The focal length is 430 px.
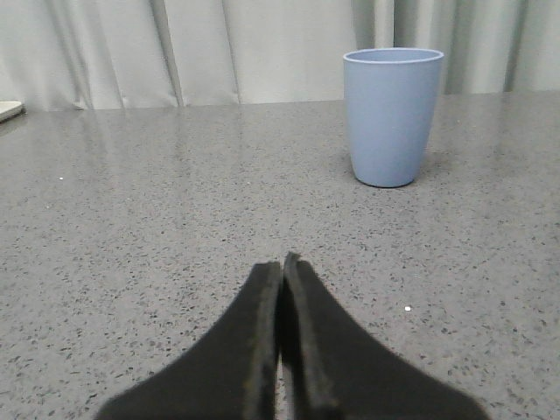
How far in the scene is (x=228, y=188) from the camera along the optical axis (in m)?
0.380

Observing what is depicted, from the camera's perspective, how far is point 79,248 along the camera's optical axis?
11.78 inches

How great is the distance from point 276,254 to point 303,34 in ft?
1.435

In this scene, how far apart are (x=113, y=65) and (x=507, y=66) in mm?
599

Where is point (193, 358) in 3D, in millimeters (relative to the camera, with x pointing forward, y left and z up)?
(72, 14, -28)

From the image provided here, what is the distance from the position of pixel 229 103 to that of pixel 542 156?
43.1 centimetres

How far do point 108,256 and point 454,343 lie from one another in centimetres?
21.5

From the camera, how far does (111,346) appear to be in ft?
0.697

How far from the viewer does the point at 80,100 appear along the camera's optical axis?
67.8cm

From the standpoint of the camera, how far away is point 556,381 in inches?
7.11

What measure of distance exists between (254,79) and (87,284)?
1.534 ft

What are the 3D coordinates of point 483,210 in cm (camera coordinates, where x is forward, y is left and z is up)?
(32.1, -15.1, -1.5)

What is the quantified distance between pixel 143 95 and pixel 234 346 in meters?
0.646

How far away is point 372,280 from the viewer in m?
0.249

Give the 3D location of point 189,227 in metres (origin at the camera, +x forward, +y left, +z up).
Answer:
(0.319, 0.068, -0.027)

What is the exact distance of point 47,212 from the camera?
35.4 cm

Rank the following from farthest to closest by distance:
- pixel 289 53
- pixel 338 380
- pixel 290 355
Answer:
pixel 289 53 > pixel 290 355 > pixel 338 380

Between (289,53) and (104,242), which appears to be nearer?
(104,242)

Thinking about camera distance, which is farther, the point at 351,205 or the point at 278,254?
the point at 351,205

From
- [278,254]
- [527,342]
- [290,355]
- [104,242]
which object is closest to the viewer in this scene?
[290,355]

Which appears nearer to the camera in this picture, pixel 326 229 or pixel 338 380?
pixel 338 380

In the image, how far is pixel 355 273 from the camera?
10.09 inches

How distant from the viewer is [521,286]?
239 millimetres
